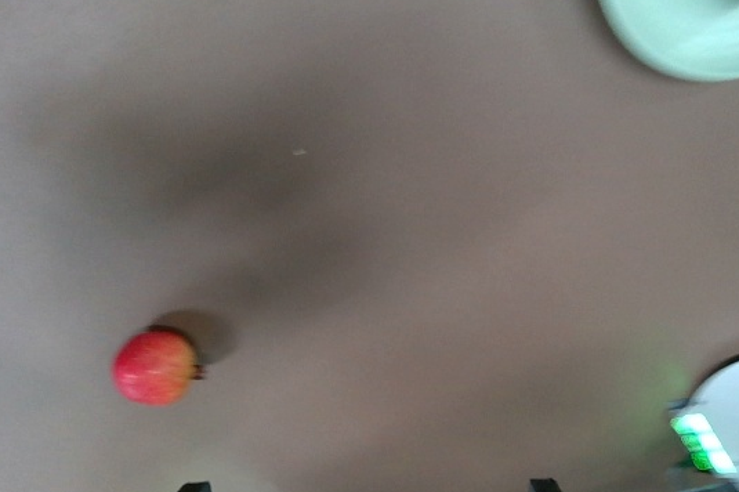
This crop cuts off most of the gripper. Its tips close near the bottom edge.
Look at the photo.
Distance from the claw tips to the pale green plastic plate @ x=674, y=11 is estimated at 40.1 cm.
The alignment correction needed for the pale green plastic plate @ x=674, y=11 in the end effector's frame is 20.8 cm to the right and 23.7 cm up.
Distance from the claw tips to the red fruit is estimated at 41.9 cm.
